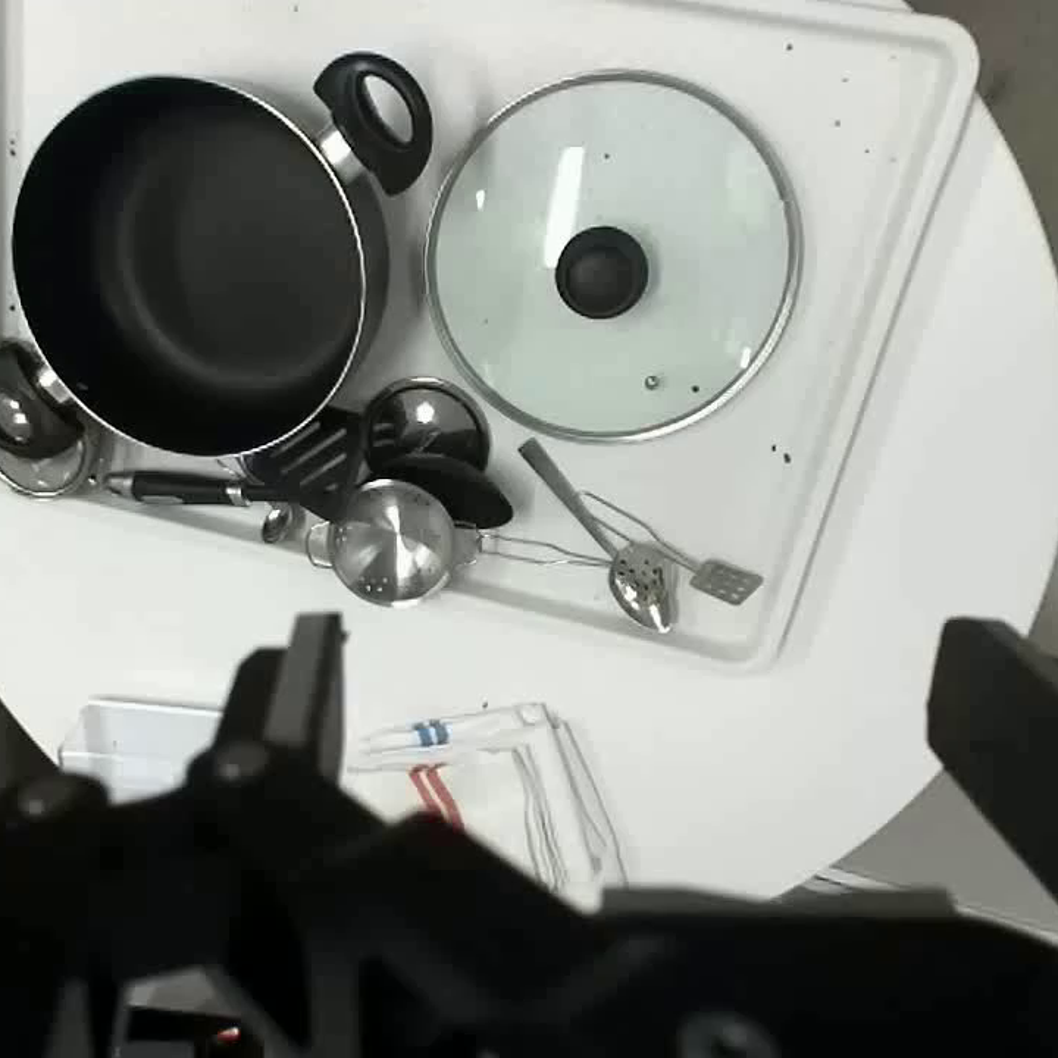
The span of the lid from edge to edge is 24.6 cm.
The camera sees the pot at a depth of 80.5 cm.
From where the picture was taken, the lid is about 72.0 cm away.
